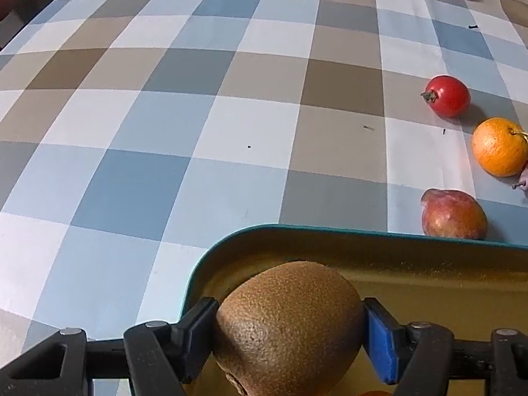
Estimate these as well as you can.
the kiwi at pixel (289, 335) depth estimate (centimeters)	11.9
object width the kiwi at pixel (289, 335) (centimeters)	5.5
